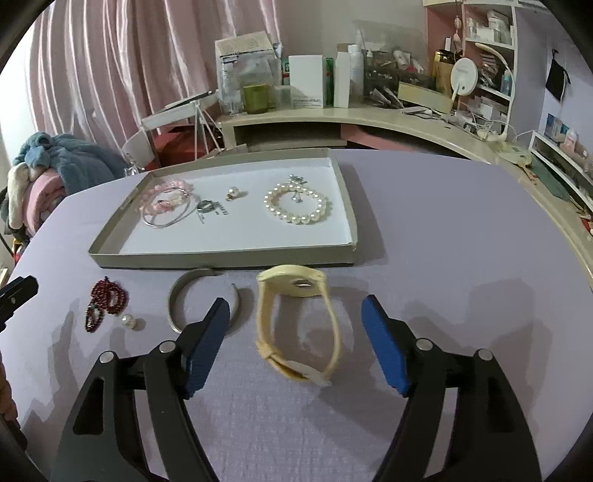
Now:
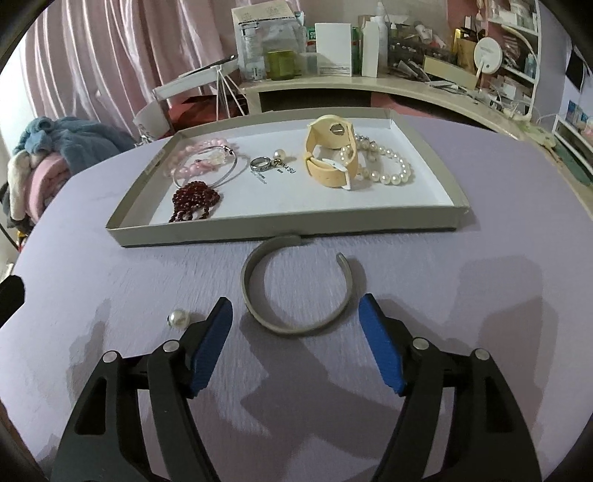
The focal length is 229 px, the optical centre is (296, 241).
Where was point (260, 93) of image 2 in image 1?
[235, 127]
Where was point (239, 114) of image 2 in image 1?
[214, 147]
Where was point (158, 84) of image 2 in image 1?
[148, 112]
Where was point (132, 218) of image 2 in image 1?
[107, 246]
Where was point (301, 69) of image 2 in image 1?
[275, 102]
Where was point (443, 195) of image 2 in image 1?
[347, 232]
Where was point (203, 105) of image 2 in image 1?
[185, 135]
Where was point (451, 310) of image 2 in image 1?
[325, 337]
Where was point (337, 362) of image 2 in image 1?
[219, 363]
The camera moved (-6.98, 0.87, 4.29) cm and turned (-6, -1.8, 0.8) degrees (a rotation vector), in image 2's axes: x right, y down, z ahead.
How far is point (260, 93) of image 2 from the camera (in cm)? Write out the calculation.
In image 1: (235, 127)
Lens distortion: too large to triangulate
Depth by eye ≈ 53.8 cm
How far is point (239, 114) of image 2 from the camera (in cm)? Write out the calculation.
In image 1: (214, 147)
Lens distortion: too large to triangulate
Depth by eye ≈ 58.6 cm
